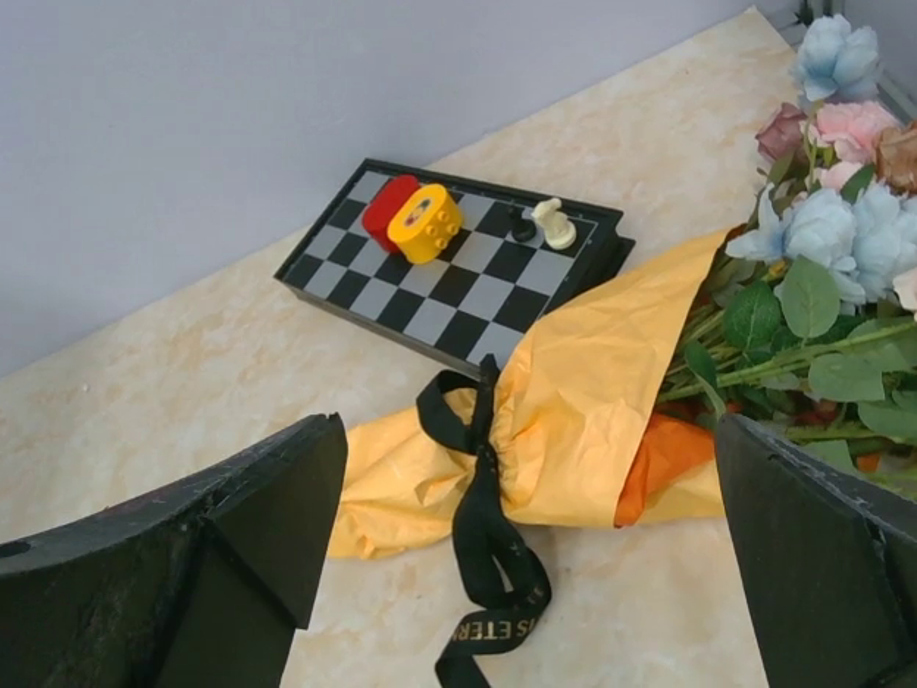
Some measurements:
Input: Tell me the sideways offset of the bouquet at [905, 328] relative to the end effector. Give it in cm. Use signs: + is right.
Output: 18.6
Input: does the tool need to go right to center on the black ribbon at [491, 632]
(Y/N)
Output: N
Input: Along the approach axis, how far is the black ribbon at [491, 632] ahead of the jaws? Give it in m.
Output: 0.028
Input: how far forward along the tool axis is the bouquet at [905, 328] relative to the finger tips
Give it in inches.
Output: 5.0
